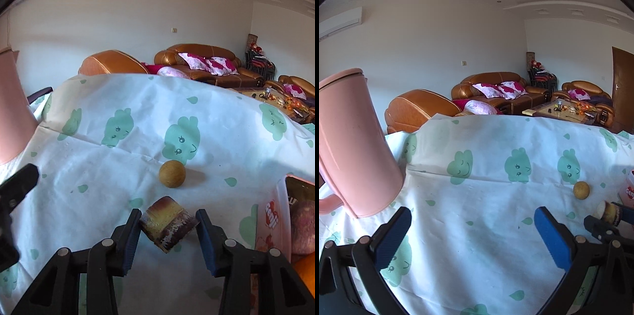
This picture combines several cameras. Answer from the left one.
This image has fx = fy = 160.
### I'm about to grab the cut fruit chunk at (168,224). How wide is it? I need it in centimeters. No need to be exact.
about 3 centimeters

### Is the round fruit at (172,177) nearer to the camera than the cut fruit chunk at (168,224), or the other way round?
the cut fruit chunk

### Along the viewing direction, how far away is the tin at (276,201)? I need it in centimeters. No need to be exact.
about 10 centimeters

